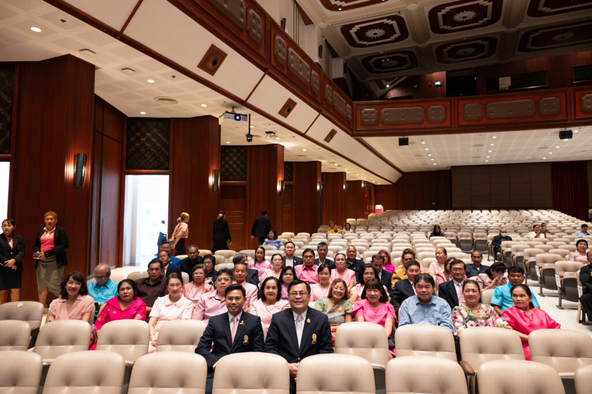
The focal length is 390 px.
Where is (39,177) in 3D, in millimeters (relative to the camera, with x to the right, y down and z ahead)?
(-3688, -282, 5574)

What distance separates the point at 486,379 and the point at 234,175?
10.6m

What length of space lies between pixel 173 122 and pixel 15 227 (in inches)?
170

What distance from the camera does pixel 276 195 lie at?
11938 mm

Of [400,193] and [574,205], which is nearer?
[574,205]

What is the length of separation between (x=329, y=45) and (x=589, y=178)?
16350 mm

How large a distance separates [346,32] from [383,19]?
1.24 meters

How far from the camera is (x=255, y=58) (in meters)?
6.87

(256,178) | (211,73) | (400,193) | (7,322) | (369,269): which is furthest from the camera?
(400,193)

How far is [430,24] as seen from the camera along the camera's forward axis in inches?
500

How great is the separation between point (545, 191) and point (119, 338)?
916 inches

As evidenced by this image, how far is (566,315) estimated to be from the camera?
608 cm

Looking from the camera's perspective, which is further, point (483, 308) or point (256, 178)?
point (256, 178)

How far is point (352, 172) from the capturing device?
63.1 feet

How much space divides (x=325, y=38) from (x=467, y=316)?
445 inches

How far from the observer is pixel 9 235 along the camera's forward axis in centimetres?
512

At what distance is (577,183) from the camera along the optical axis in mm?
21109

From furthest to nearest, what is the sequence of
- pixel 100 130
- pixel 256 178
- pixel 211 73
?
1. pixel 256 178
2. pixel 100 130
3. pixel 211 73

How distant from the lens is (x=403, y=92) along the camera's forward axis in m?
18.3

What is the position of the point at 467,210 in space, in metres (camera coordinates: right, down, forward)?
(9.54, 0.74, 21.62)

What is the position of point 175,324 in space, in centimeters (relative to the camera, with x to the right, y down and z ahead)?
(-104, 111, 336)

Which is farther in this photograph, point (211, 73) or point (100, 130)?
point (100, 130)

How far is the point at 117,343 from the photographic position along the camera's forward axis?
10.6 ft
